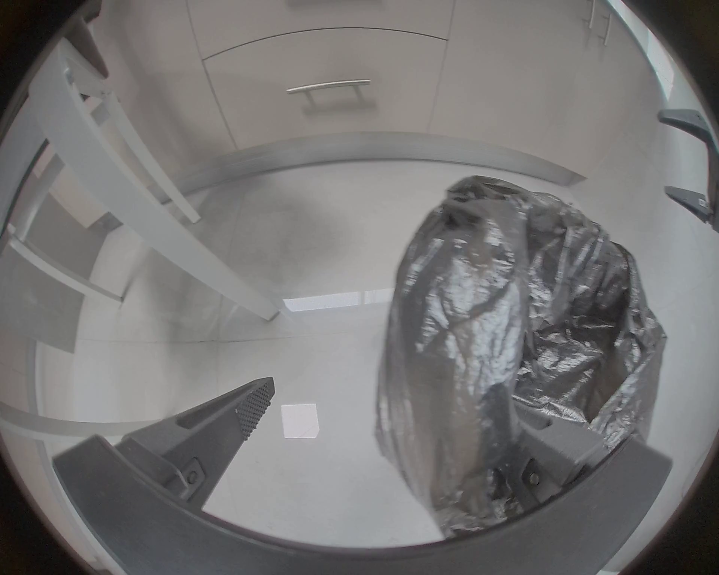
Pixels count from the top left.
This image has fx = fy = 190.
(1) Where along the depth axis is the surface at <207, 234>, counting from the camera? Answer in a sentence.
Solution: Relative to the camera, the surface at <207, 234> sits at a depth of 38.9 cm.
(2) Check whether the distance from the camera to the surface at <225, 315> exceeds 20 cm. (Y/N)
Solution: Y
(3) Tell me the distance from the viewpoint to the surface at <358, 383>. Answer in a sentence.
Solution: The camera is separated from the surface at <358, 383> by 27.8 cm.
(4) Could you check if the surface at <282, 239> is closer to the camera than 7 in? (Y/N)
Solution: N
